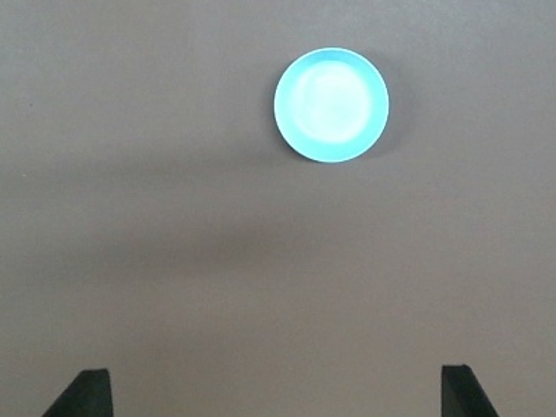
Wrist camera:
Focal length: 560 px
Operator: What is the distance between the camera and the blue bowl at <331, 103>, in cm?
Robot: roughly 60.1 cm
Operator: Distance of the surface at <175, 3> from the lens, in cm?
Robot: roughly 60.1 cm
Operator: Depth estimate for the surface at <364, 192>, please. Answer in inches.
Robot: roughly 25.2 in
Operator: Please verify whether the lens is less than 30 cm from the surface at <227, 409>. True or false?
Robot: false
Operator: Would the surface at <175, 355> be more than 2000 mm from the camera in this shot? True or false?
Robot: false
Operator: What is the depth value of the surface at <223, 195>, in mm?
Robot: roughly 653 mm
